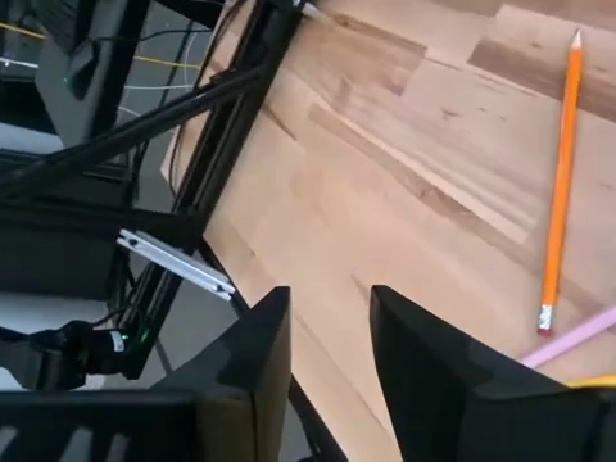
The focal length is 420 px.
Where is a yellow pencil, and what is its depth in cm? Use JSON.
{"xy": [575, 53], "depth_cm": 25.5}
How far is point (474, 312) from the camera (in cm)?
28.5
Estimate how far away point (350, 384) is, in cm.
35.5
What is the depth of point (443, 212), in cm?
31.0
